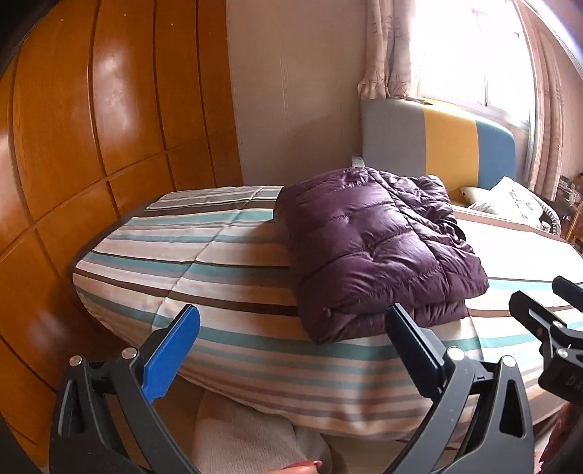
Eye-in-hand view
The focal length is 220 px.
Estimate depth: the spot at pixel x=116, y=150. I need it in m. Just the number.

0.643

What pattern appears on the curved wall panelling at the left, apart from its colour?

The panelling is divided into large, smooth sections by dark seams.

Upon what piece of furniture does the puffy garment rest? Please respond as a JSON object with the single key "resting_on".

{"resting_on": "bed"}

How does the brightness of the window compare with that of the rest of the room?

Much brighter, appearing overexposed.

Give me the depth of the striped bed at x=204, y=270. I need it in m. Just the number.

0.367

